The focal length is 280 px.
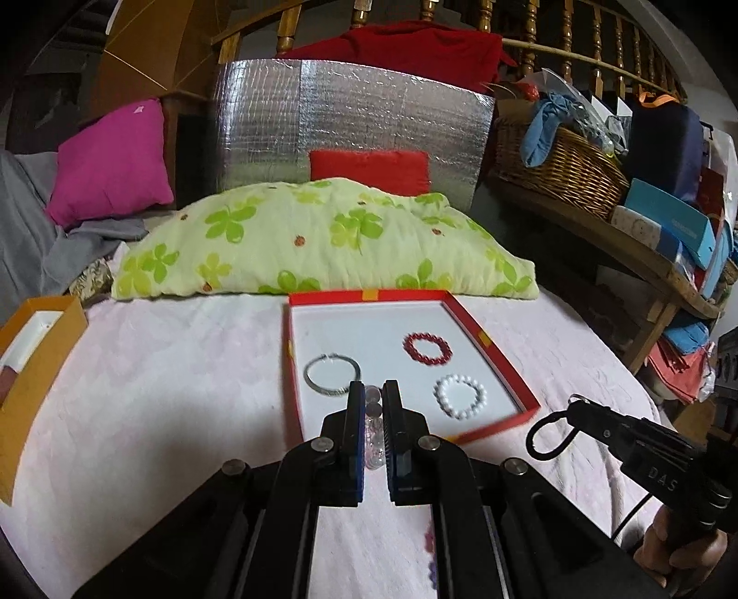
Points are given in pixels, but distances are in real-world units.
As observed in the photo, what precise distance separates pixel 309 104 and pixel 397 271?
0.732 m

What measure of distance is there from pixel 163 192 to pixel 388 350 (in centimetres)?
66.9

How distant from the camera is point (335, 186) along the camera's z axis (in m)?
0.608

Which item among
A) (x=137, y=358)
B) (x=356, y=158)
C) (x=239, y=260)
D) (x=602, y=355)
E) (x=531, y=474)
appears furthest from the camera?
(x=356, y=158)

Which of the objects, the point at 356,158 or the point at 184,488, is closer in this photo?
the point at 184,488

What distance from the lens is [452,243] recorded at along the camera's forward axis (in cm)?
50.5

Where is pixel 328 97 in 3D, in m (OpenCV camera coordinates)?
(-0.136, -0.735, 0.736)

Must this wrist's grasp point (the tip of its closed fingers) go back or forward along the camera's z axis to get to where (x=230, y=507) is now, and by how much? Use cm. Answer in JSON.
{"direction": "back", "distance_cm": 7.9}

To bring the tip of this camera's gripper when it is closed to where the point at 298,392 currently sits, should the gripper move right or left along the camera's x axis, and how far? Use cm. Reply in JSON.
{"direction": "left", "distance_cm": 7.4}

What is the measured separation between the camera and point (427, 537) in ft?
0.583

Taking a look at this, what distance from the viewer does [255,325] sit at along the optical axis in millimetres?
379

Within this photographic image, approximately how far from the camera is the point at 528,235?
3.525 feet

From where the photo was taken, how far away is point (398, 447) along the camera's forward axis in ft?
0.264

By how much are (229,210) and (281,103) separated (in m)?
0.596

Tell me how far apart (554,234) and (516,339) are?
2.689 ft

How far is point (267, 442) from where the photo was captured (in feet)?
0.778

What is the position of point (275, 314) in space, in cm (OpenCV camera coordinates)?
(-13.9, -0.3, 40.7)

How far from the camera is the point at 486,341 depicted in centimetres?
37.8

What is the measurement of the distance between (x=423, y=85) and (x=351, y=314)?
878 millimetres

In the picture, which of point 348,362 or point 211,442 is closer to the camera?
point 211,442

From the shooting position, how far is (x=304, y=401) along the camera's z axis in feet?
0.919

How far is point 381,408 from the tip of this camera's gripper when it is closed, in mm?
18

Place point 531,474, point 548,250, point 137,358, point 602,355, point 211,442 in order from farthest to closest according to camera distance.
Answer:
point 548,250, point 602,355, point 137,358, point 211,442, point 531,474

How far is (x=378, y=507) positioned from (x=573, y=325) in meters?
0.586

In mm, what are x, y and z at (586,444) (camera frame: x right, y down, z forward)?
(281, 166, 257)

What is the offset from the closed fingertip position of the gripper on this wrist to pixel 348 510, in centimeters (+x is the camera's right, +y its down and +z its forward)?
(-1.7, 12.7, 6.5)

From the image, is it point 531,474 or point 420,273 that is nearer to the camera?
point 531,474
